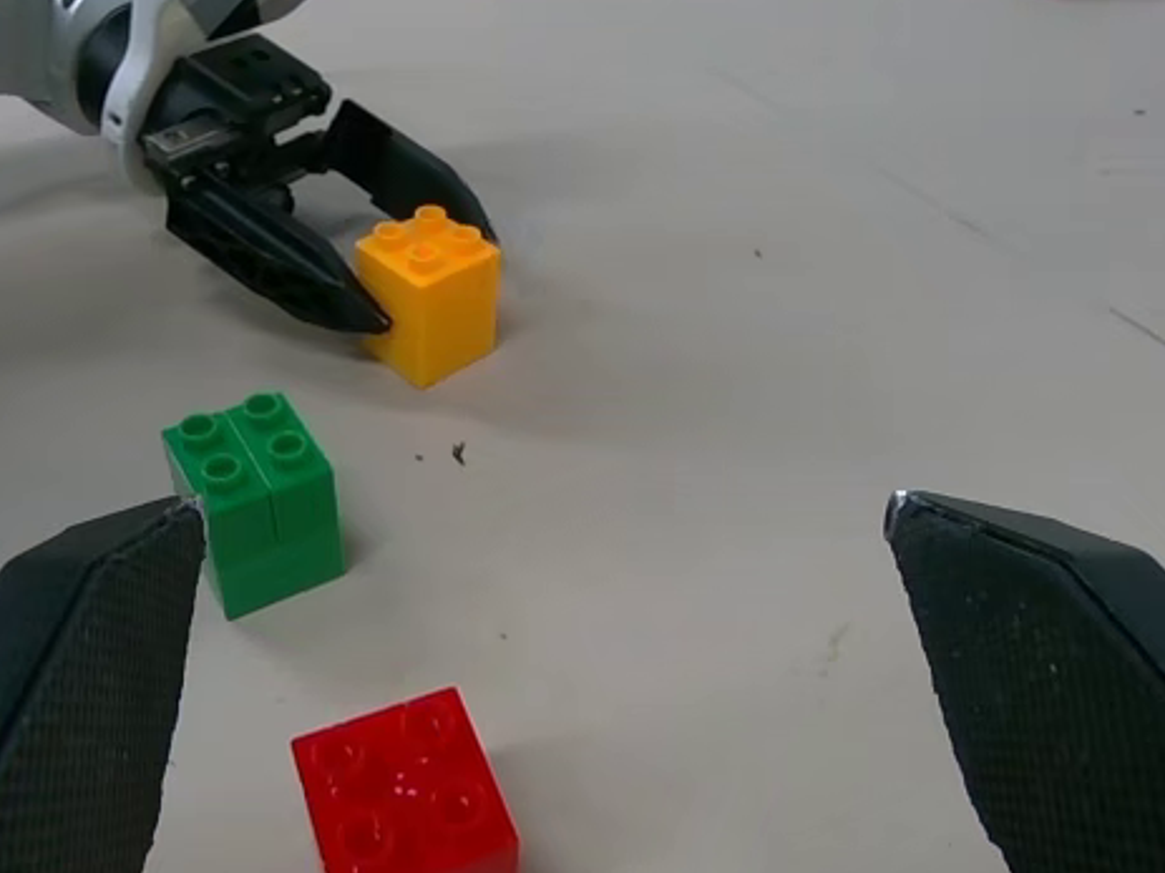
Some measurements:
[request] Can you estimate how long the yellow-orange cube seen at (429, 267) is?
[reply] approx. 2.1 inches
[request] What's the minimum gripper opening that fits around the yellow-orange cube seen at (429, 267)?
[reply] approx. 1.4 inches
[request] Estimate the distance from the camera to the yellow-orange cube seen at (429, 267).
[reply] approx. 10.9 inches
[request] how far is it the red cube seen at (411, 823) to the yellow-orange cube seen at (429, 267)
[reply] approx. 6.3 inches
[request] What is the depth value of the red cube seen at (411, 823)?
[reply] approx. 6.2 inches
